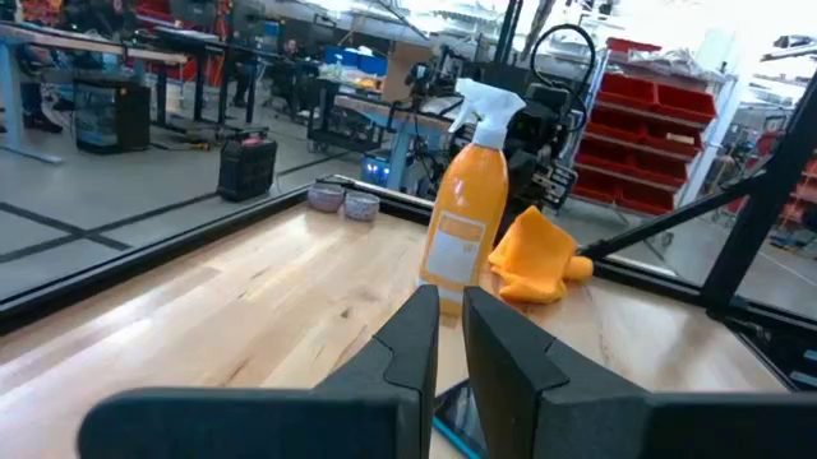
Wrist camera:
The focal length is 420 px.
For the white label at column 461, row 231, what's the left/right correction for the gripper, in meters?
Probably 0.04m to the right.
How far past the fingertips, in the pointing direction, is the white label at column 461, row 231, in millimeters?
Around 337mm to go.
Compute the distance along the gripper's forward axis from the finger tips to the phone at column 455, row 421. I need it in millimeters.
169mm along the approach axis.
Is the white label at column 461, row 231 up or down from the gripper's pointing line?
Move down.
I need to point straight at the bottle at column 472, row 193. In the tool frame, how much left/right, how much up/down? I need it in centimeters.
It's 6cm to the right and 6cm down in the gripper's frame.
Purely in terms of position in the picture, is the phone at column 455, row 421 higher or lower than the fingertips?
In the picture, the phone at column 455, row 421 appears lower than the fingertips.
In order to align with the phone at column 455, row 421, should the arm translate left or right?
From what I can see, right.
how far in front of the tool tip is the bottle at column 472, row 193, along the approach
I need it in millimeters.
About 341mm along the axis.
